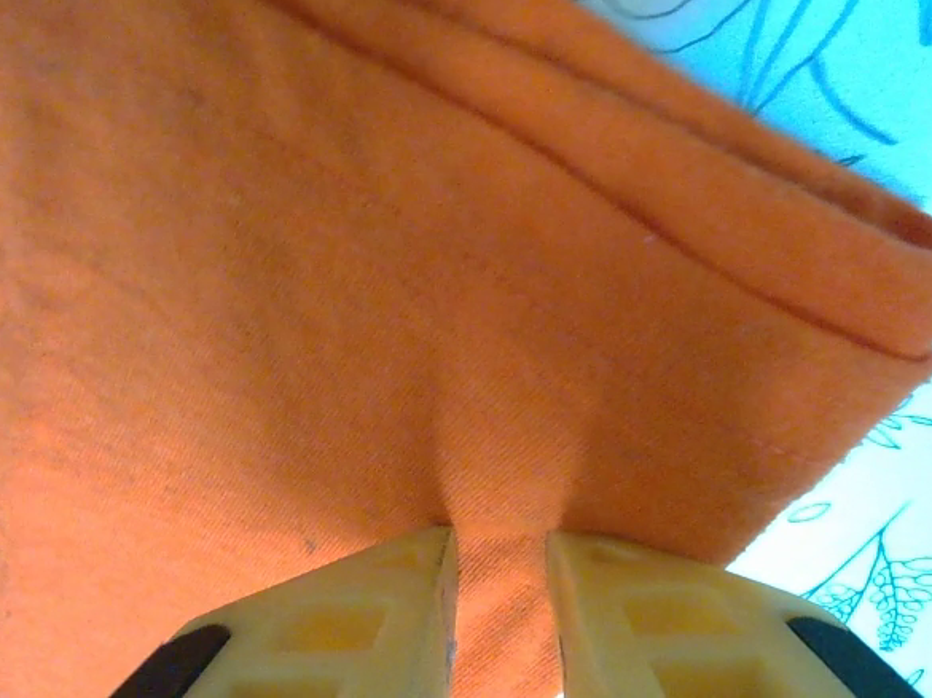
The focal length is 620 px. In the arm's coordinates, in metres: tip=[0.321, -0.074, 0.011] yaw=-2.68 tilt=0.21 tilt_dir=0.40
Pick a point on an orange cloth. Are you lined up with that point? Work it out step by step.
Orange cloth: pixel (372, 252)
Where the gripper would land: (506, 552)
Error right in the image ≈ -0.016 m
Error up in the image ≈ 0.046 m
Image right, in the arm's axes = (cos(yaw), sin(yaw)) = (cos(-2.68), sin(-2.68)) = (-0.895, -0.445)
Image up, in the arm's axes = (-sin(yaw), cos(yaw)) = (0.445, -0.895)
Move = error right · image right + error up · image up = -0.016 · (-0.895, -0.445) + 0.046 · (0.445, -0.895) = (0.035, -0.034) m
Goal = tip + move = (0.321, -0.074) + (0.035, -0.034) = (0.356, -0.108) m
Length of the move = √(0.035² + (-0.034)²) = 0.049 m
Lined up (within 0.02 m)? 0.049 ≥ 0.02, so no
